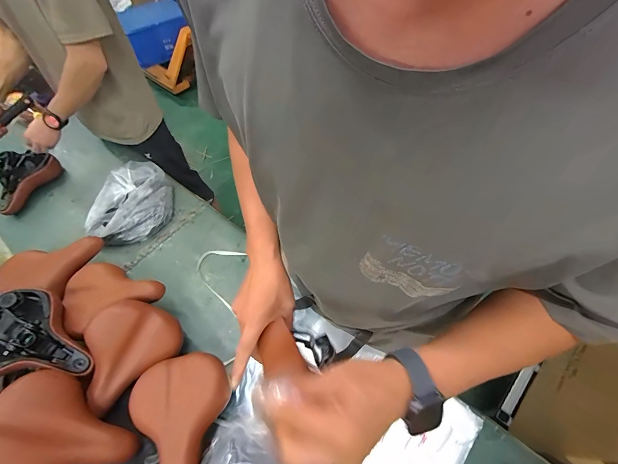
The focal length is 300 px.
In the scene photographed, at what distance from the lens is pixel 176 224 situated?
0.931m

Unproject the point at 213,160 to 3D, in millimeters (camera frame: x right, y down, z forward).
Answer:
(-643, -480, 2041)

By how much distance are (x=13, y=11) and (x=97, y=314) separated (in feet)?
2.640

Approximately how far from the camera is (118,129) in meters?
1.016

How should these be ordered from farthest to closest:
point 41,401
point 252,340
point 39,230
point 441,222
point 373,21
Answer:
1. point 39,230
2. point 41,401
3. point 252,340
4. point 441,222
5. point 373,21

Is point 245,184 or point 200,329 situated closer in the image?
point 245,184

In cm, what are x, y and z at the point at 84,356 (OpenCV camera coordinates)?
(-47.2, 26.1, 63.9)

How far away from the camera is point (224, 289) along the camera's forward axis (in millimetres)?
818

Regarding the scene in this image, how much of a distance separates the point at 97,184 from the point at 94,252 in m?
0.428

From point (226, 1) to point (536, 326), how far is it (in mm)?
404

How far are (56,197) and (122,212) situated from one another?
0.337m

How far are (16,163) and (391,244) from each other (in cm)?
130.1

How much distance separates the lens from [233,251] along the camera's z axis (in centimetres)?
87.7

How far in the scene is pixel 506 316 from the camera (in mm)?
321

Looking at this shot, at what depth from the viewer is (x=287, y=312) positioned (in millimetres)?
470

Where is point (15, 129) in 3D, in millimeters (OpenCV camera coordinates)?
(-1033, -361, 1070)

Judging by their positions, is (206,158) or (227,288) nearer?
(227,288)

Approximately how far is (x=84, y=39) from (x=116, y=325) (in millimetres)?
723

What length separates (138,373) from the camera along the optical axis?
649 mm

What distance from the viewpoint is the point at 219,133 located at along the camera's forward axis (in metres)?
2.110

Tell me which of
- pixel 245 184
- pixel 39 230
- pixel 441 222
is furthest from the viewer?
pixel 39 230

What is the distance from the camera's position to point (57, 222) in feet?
3.131
